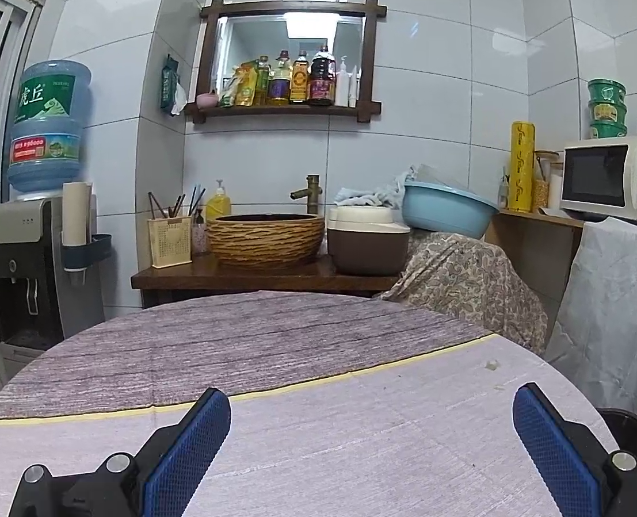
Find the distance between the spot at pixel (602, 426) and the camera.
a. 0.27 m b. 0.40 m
a.
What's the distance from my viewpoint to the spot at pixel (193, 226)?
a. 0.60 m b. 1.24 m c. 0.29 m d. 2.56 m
b.
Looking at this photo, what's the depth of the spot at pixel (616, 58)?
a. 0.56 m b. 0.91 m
b.
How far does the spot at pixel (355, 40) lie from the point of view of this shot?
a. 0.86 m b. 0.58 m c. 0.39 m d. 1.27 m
d.
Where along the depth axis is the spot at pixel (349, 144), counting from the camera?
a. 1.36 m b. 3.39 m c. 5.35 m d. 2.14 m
a.
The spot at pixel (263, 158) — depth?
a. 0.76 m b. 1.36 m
b.
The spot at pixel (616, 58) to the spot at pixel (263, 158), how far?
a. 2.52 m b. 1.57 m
b.
